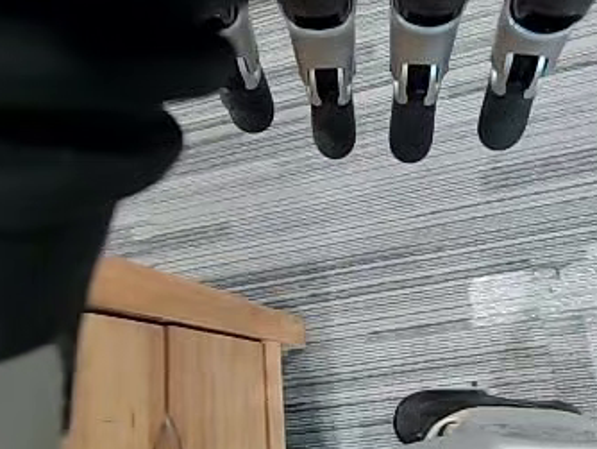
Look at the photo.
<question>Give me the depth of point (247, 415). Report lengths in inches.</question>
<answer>around 19.1 in</answer>
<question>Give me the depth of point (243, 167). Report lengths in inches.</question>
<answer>around 29.7 in</answer>
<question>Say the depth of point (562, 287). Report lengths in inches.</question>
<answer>around 22.7 in</answer>
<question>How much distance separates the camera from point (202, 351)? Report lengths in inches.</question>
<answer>around 17.1 in</answer>
